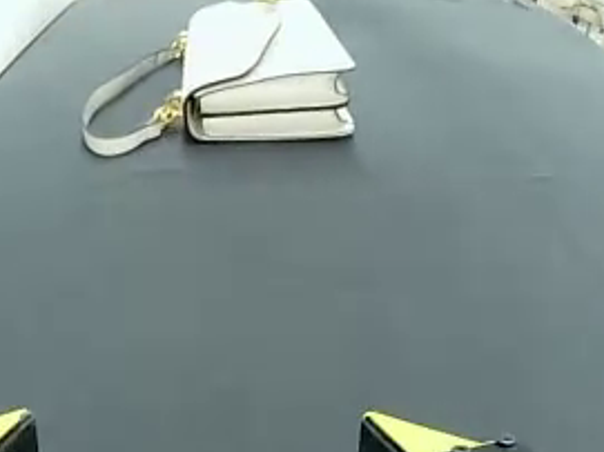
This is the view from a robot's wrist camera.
Along the camera's viewing axis, the bag at (261, 72) is 37.1 centimetres out.
Measured from the camera, pixel (368, 205) is 33.4 centimetres away.
Of pixel (446, 205) and pixel (92, 450), the camera is farther from pixel (446, 205).
